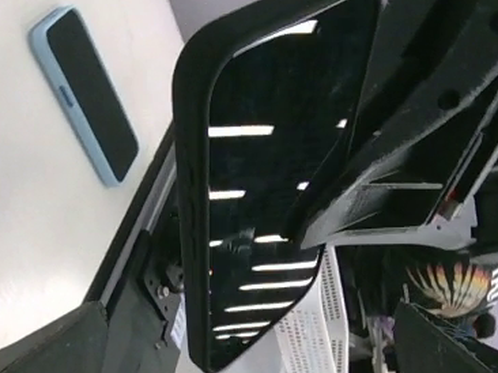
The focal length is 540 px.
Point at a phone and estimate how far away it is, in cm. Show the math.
Pixel: (63, 45)
Edge pixels: (48, 16), (127, 175)
Apparent size = √((127 - 48)² + (175 - 16)²) = 178 px
True size ≈ 14.9 cm
Depth = focal length × true size / apparent size = 540 × 14.9 / 178 = 45.2 cm
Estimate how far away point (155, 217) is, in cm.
58.2
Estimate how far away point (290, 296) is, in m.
0.235
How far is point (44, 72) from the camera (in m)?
0.422
